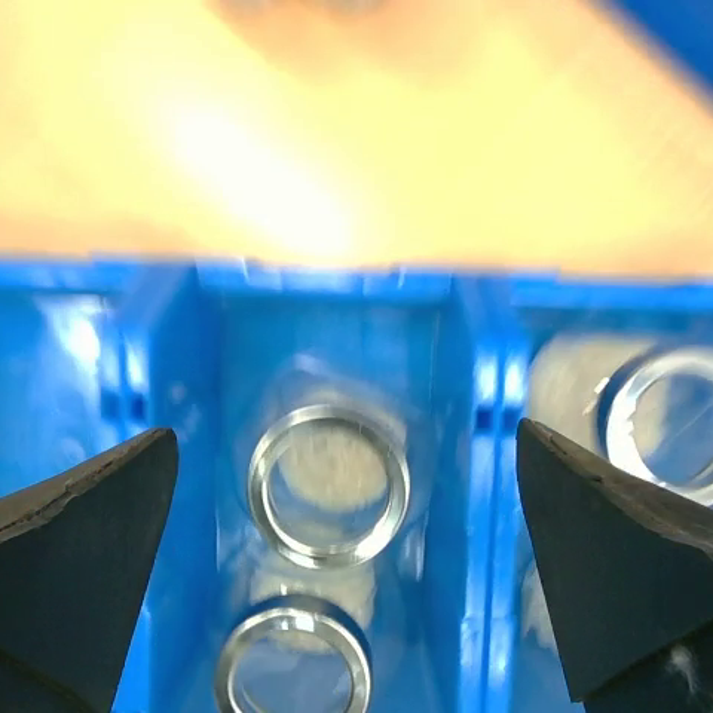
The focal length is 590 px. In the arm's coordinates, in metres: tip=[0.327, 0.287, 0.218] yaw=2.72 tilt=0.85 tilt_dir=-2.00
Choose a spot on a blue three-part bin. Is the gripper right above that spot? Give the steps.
Blue three-part bin: pixel (27, 367)
Spot straight below the gripper: (355, 383)
Error right in the picture ~ -0.196 m
Error up in the picture ~ 0.012 m
Picture right, in the arm's axes = (cos(yaw), sin(yaw)) = (cos(2.72), sin(2.72)) = (-0.912, 0.409)
Picture up, in the arm's axes = (-sin(yaw), cos(yaw)) = (-0.409, -0.912)
Move = error right * picture right + error up * picture up = -0.196 * (-0.912, 0.409) + 0.012 * (-0.409, -0.912) = (0.174, -0.091) m
Goal = tip + move = (0.327, 0.287) + (0.174, -0.091) = (0.501, 0.196) m
Distance to move = sqrt(0.174**2 + (-0.091)**2) = 0.196 m
Lined up (within 0.02 m)? 0.196 >= 0.02, so no
